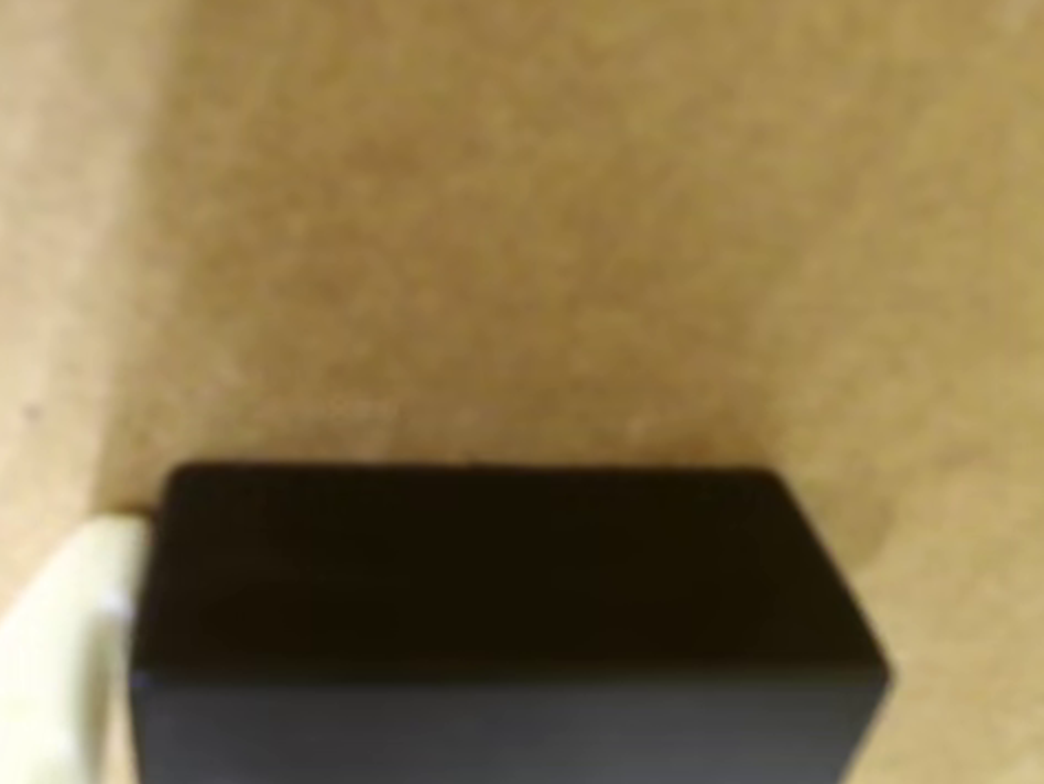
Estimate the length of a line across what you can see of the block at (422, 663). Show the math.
Actual span ~ 3.9 cm
Edge pixels: (133, 663), (886, 663)
Apparent span = 886 - 133 = 753 px
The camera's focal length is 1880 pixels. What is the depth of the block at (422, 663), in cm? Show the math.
Depth = focal length * actual span / apparent span = 1880 * 3.9 / 753 = 9.7 cm
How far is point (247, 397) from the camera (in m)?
0.105
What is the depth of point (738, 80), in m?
0.096
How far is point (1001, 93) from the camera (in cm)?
9.8
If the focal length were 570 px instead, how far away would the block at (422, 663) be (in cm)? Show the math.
Depth = focal length * actual span / apparent span = 570 * 3.9 / 753 = 3.0 cm
